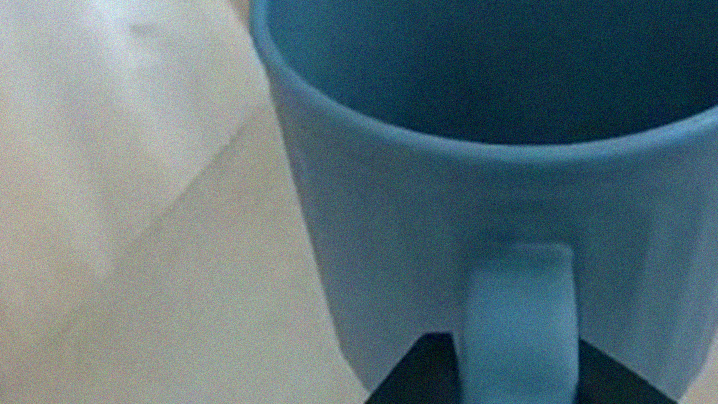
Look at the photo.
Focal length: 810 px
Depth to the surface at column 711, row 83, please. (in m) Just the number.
0.144
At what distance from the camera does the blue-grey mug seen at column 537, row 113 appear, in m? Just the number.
0.171
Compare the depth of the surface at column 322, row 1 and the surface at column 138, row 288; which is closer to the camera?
surface at column 322, row 1
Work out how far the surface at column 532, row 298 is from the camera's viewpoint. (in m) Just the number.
0.097
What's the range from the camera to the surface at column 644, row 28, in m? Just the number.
0.153
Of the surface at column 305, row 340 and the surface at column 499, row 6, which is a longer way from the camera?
surface at column 305, row 340
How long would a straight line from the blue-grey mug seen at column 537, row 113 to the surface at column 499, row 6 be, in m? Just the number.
0.024
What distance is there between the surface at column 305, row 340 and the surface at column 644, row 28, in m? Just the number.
0.122
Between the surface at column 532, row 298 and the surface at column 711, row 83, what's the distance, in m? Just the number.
0.072
